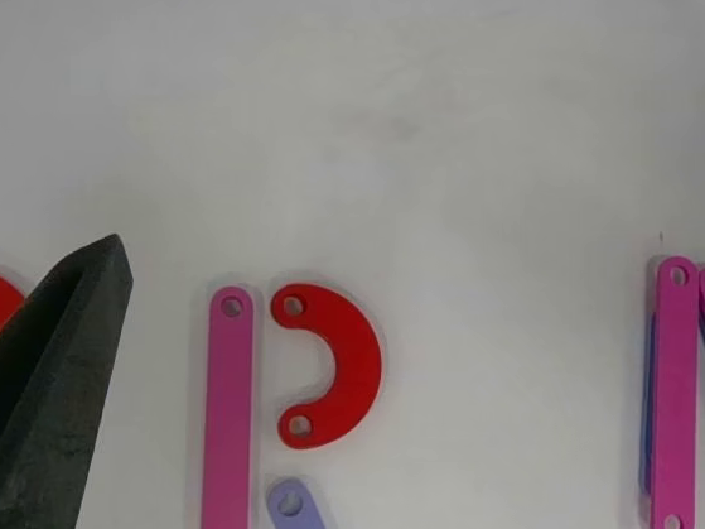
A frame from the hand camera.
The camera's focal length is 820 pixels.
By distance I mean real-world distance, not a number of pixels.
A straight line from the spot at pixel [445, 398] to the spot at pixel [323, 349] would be 0.057 m long.
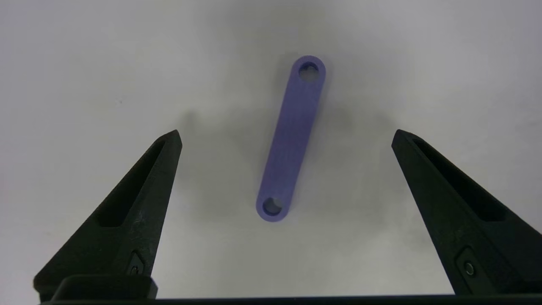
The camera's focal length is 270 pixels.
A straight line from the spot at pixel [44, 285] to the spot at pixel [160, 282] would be 0.108 m long.
